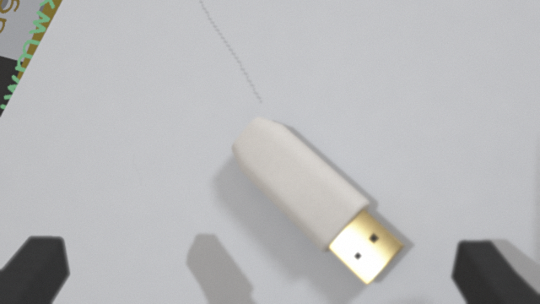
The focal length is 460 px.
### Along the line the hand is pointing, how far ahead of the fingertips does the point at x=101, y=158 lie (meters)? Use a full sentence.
Depth-wise, along the approach, the point at x=101, y=158 lies in front of the fingers by 0.059 m.

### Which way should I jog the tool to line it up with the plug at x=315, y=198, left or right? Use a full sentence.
Measured against the claw, the plug at x=315, y=198 lies right.

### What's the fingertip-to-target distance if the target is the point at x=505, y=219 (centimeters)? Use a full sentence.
The gap between the jaw tips and the point at x=505, y=219 is about 5.4 cm.

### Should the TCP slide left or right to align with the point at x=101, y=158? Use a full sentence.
To bring the tool in line with the point at x=101, y=158, nudge it left.

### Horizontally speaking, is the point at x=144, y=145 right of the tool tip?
No

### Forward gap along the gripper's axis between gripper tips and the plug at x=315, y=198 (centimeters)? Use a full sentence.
The forward distance from the fingertips along the approach axis to the plug at x=315, y=198 is 1.9 cm.

